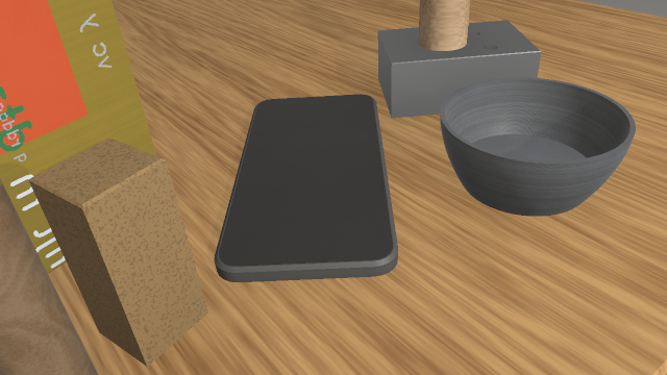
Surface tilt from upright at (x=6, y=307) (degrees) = 0
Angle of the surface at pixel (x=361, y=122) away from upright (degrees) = 90
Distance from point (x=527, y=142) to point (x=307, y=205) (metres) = 0.116
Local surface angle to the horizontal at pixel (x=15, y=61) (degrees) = 90
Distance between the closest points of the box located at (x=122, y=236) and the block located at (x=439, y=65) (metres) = 0.162
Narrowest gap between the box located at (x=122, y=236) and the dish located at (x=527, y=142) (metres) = 0.114
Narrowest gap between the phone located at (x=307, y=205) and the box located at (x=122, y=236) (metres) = 0.015
